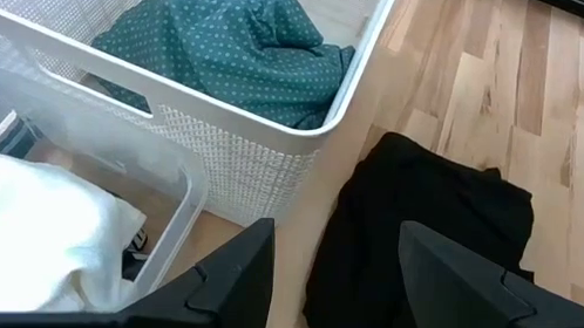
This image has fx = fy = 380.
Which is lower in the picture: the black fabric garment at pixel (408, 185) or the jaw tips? the jaw tips
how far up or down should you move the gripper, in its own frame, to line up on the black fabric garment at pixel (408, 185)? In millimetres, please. 89 millimetres down
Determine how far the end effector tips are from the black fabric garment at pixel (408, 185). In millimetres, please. 307 millimetres
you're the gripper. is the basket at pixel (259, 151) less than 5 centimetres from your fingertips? no
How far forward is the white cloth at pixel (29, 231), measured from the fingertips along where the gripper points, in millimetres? 96 millimetres
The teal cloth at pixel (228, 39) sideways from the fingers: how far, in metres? 0.079 metres to the left
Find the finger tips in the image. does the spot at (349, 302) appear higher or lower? lower
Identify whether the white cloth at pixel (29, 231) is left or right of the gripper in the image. left
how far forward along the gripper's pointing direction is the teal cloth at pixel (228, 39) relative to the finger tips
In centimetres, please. 25.6 centimetres
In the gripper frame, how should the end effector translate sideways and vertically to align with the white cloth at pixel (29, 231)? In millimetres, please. 170 millimetres to the left, then 48 millimetres down
